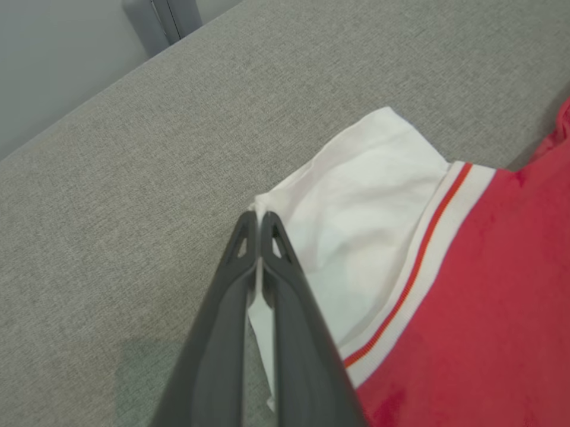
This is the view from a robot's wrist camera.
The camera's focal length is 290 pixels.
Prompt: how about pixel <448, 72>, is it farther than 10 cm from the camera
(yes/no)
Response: Yes.

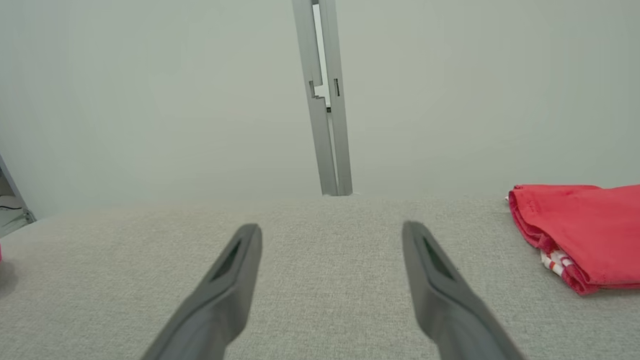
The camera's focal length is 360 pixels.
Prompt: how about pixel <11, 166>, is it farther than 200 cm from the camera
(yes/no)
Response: No.

